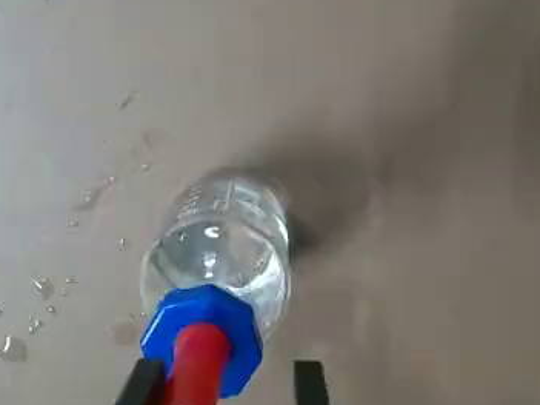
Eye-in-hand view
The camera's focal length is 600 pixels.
(1) Check whether the distance from the camera to the surface at 465,48 exceeds 20 centimetres. Answer yes or no.
Solution: Yes.
(2) Check whether the distance from the camera to the surface at 428,239 exceeds 10 centimetres. Answer yes or no.
Solution: Yes.
(3) Check whether the distance from the camera to the dropper bottle at 216,276 exceeds 29 centimetres. Answer yes or no.
Solution: No.
(4) Check whether the distance from the camera to the surface at 157,43 exceeds 60 centimetres. Answer yes or no.
Solution: No.
